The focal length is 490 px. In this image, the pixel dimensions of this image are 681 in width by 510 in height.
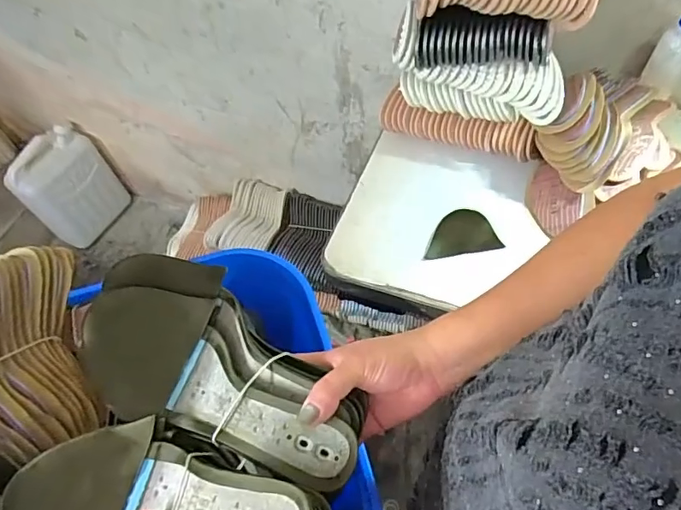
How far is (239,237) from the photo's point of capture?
55.96 inches

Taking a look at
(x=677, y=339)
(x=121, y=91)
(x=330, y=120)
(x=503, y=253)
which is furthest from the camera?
(x=121, y=91)

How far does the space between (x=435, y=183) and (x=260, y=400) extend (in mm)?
528

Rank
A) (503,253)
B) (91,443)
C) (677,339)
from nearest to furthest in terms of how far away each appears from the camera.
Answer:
(677,339) → (91,443) → (503,253)

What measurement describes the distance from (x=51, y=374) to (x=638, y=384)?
0.603 m

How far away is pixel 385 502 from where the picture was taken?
1238mm

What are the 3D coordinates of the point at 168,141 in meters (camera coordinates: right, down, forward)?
(-0.526, -0.348, 1.606)

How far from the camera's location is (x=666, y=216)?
0.734 feet

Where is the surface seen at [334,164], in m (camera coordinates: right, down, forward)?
(-0.011, -0.242, 1.355)

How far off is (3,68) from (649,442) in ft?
6.175

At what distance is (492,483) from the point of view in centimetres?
25.9

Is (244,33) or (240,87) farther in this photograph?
(240,87)

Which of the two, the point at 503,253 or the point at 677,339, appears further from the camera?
the point at 503,253

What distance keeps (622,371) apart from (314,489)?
23.9 cm

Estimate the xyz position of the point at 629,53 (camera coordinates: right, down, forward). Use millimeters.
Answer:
(485, -337, 808)

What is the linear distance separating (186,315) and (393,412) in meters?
0.191

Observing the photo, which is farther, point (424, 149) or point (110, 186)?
point (110, 186)

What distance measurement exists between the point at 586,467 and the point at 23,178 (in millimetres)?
1756

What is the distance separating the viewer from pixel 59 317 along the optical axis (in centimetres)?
64.0

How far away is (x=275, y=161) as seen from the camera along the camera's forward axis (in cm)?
144.0

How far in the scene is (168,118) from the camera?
4.772 feet

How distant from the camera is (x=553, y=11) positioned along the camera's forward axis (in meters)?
0.583

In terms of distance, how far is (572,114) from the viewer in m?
0.679
